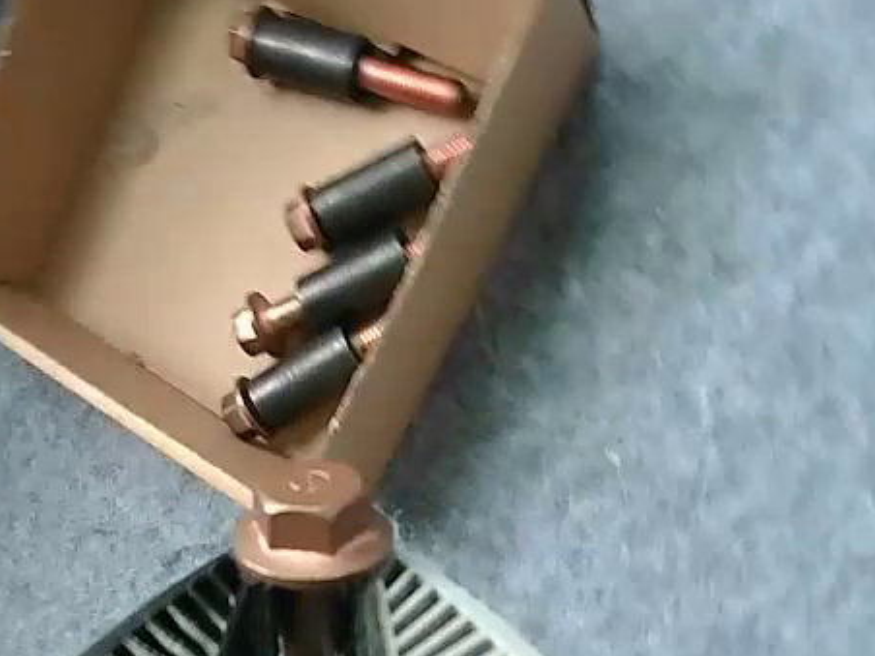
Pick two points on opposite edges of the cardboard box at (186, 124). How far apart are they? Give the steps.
True size ≈ 16.0 cm
Endpoints: (0, 31), (483, 272)
Size in pixels = √((483 − 0)² + (272 − 31)²) = 540 px
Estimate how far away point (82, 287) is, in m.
0.302
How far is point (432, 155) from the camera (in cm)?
24.7
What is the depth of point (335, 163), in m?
0.267
